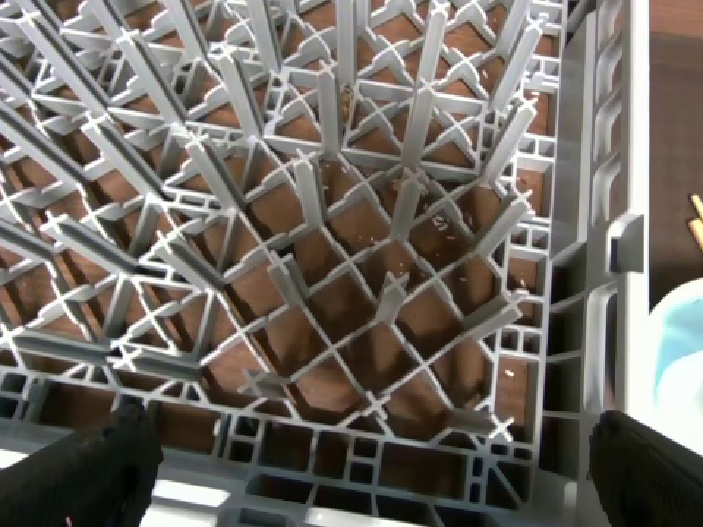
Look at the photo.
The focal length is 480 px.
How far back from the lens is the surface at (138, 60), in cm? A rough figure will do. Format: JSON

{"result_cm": 26}

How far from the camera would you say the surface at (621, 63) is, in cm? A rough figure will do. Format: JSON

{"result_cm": 27}

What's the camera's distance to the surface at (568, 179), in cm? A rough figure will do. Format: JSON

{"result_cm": 29}

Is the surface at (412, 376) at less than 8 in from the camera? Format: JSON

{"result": false}

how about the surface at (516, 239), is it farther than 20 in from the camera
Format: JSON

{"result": false}

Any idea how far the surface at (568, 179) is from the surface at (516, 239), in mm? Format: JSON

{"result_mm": 49}

